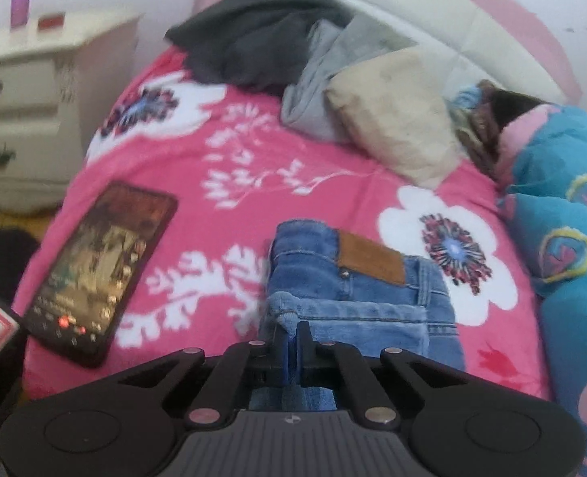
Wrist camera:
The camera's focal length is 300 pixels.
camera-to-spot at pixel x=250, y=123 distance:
39 cm.
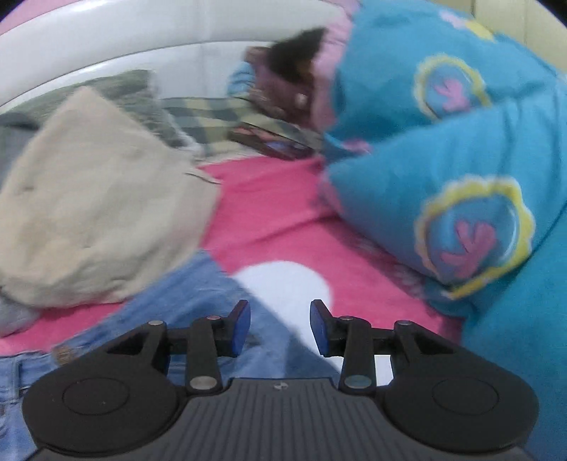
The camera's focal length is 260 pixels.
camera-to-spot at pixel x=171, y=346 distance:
8 cm.
